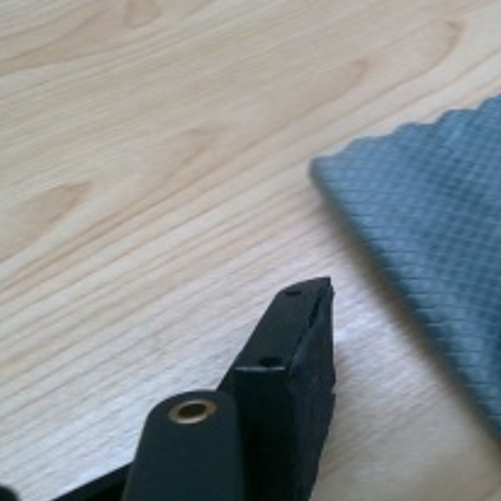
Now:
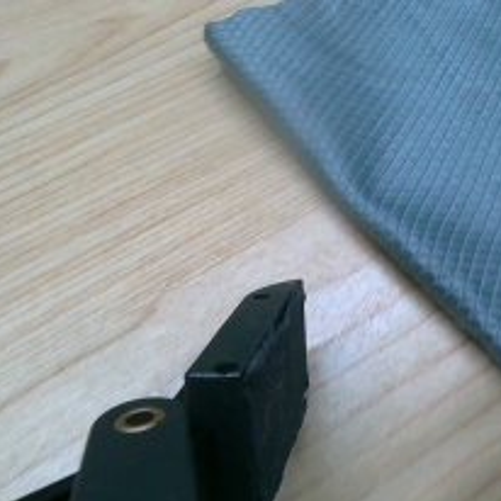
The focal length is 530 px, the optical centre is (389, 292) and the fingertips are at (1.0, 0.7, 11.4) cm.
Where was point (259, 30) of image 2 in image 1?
[375, 169]
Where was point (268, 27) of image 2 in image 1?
[385, 166]
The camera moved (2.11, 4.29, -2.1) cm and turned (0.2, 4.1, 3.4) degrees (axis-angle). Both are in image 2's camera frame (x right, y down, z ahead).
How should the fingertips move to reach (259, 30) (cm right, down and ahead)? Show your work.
Same point in image 1: (375, 169)
Lens distortion: small
Corrected for the turn = (375, 169) rotated by (-0.2, -4.1, -3.4) degrees = (330, 173)
Disparity in y = 173 - 30 = 143 px
Pixels from centre = 173 - 292 = -119 px
Depth = (focal length * move down - pixels from centre * move ahead) / disparity = (530 * 4.29 - (-119) * (-2.1)) / 143 = (2273.7 - 249.9) / 143 = 2023.8 / 143 = 14.2 cm
Right of the camera = (x - centre x) * depth / focal length = (259 - 389) * 14.2 / 530 = -3.5 cm
Down from the camera = (y - centre y) * depth / focal length = (30 - 292) * 14.2 / 530 = -7.0 cm
Offset = (right, down, depth) - fingertips = (-3.5, -7.0, 14.2) - (1.0, 0.7, 11.4) = (-4.5, -7.7, 2.8) cm
If I closed now, would that point be between the fingertips? no
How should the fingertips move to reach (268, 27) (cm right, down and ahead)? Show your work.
Same point in image 1: (385, 166)
Lens distortion: small
Corrected for the turn = (385, 166) rotated by (-0.2, -4.1, -3.4) degrees = (340, 169)
Disparity in y = 169 - 27 = 142 px
Pixels from centre = 169 - 292 = -123 px
Depth = (focal length * move down - pixels from centre * move ahead) / disparity = (530 * 4.29 - (-123) * (-2.1)) / 142 = (2273.7 - 258.3) / 142 = 2015.4 / 142 = 14.2 cm
Right of the camera = (x - centre x) * depth / focal length = (268 - 389) * 14.2 / 530 = -3.2 cm
Down from the camera = (y - centre y) * depth / focal length = (27 - 292) * 14.2 / 530 = -7.1 cm
Offset = (right, down, depth) - fingertips = (-3.2, -7.1, 14.2) - (1.0, 0.7, 11.4) = (-4.2, -7.8, 2.8) cm
If I closed now, would that point be between the fingertips? no
